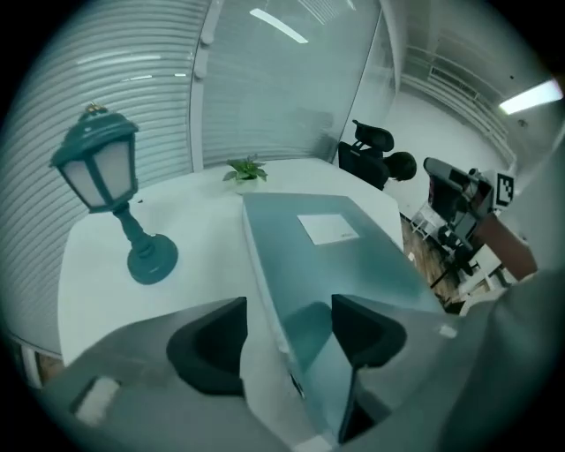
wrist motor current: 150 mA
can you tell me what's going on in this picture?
a gripper is over a white table with a lantern-style lamp, a small plant and a big flat teal box-like object, with office chairs in the background.
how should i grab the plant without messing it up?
hold it low by the pot, gently, and avoid the leaves.
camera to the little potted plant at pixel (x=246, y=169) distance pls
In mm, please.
261 mm
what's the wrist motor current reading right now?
150 mA
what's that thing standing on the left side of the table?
it's a teal lamp shaped like an old street lantern.
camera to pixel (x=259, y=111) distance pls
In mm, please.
385 mm
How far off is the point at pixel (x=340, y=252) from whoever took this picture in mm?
150 mm
